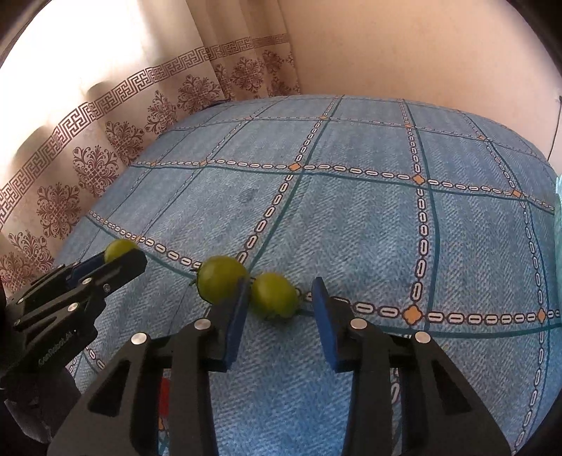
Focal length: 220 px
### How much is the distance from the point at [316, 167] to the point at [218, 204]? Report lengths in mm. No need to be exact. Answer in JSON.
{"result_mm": 104}

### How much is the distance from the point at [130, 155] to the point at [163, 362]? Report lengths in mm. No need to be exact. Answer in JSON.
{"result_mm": 552}

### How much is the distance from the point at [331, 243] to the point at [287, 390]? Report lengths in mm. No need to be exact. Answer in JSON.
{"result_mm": 102}

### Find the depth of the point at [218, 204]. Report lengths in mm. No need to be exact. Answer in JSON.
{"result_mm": 205}

